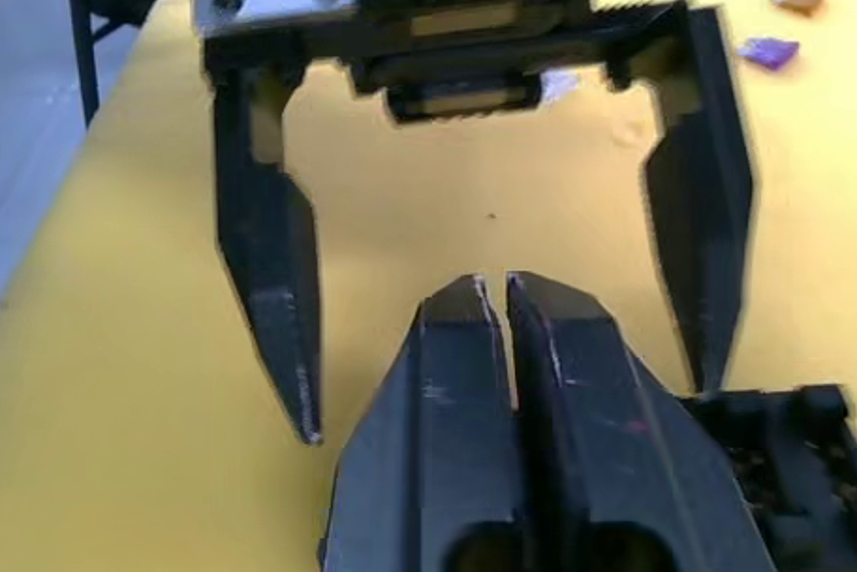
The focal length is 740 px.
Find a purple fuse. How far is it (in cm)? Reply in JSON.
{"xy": [773, 53], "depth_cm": 27.1}
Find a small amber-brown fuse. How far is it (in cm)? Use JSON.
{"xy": [801, 0], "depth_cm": 30.5}
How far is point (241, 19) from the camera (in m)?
0.136
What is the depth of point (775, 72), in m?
0.268
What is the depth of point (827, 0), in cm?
31.0
